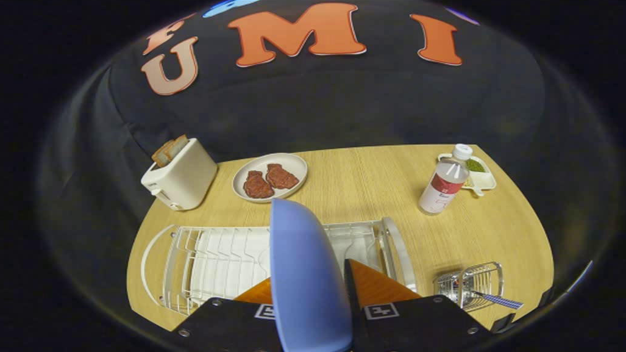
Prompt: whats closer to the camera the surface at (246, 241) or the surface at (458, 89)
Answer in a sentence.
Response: That would be the surface at (246, 241).

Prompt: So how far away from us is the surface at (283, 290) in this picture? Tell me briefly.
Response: Close to 2.6 inches.

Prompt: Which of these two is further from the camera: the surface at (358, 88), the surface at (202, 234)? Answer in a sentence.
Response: The surface at (358, 88) is the farther one.

